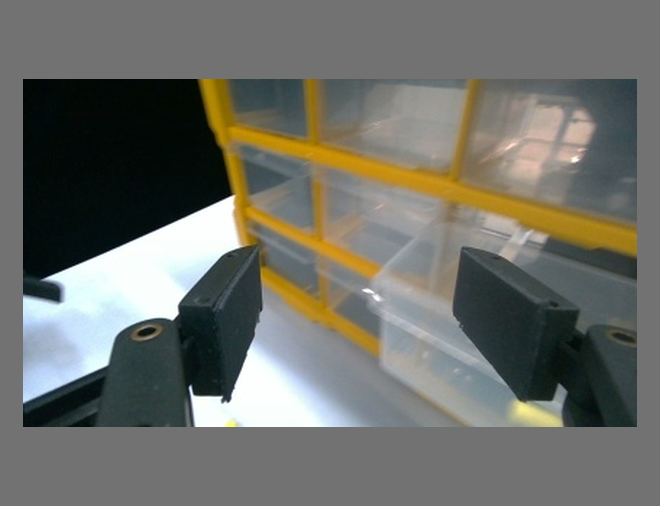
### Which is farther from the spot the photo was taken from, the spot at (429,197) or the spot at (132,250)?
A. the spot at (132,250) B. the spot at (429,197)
A. the spot at (132,250)

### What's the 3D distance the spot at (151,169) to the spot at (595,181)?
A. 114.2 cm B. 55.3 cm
A. 114.2 cm

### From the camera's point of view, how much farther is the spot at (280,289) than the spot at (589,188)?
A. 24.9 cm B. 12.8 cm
A. 24.9 cm

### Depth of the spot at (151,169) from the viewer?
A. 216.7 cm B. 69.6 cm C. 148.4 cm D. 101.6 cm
D. 101.6 cm

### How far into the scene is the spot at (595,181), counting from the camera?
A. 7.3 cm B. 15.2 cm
B. 15.2 cm

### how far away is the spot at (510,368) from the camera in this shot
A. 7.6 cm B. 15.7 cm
A. 7.6 cm

